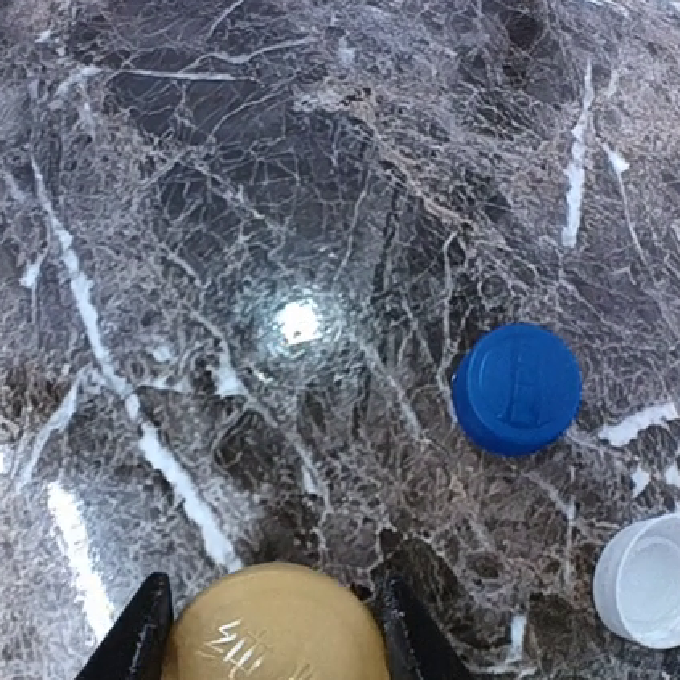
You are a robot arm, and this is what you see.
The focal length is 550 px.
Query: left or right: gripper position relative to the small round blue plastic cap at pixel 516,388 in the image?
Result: left
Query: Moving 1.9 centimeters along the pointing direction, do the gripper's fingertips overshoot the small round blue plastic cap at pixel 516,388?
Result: no
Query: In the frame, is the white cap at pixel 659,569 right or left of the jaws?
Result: right
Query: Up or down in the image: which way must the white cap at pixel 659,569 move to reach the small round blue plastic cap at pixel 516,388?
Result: up
